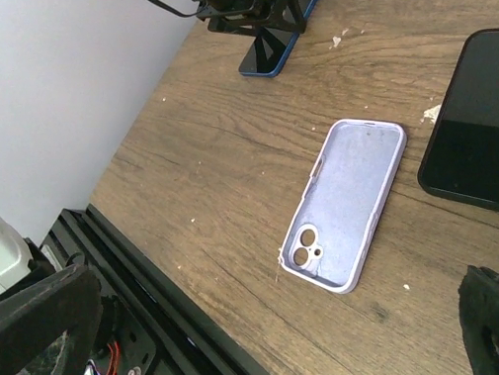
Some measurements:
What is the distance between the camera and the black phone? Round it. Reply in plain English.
28 centimetres or so.
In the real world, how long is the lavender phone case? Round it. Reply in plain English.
15 centimetres end to end.
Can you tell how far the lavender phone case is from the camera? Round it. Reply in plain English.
I'd estimate 34 centimetres.
